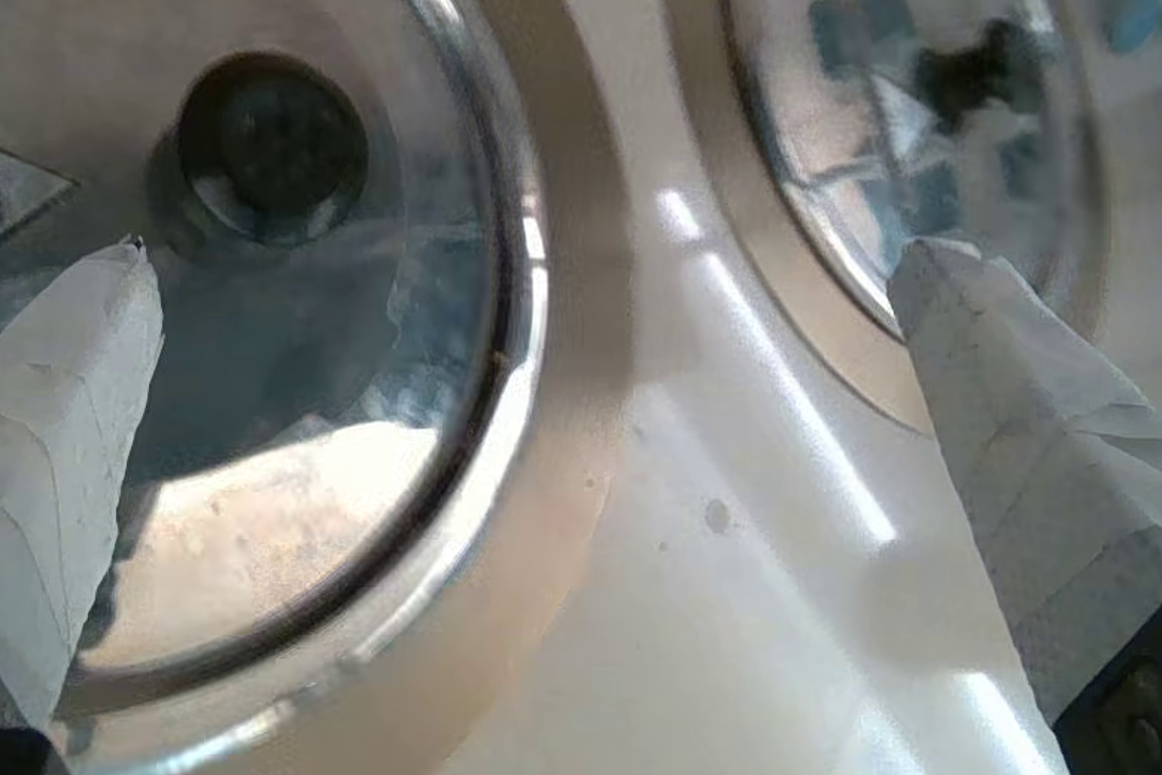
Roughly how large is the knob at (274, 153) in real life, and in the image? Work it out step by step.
True size ≈ 4.9 cm
Endpoints: (210, 67), (330, 227)
Size in the image = sqrt((330 - 210)^2 + (227 - 67)^2) = 200 px
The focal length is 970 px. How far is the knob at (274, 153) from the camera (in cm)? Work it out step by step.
Distance from the camera = focal length * true size / size in the image = 970 * 4.9 / 200 = 23.8 cm
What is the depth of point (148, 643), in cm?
20.3
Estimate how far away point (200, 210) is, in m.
0.230
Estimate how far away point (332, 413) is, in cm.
23.7
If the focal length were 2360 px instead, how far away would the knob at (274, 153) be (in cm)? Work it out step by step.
Distance from the camera = focal length * true size / size in the image = 2360 * 4.9 / 200 = 57.8 cm
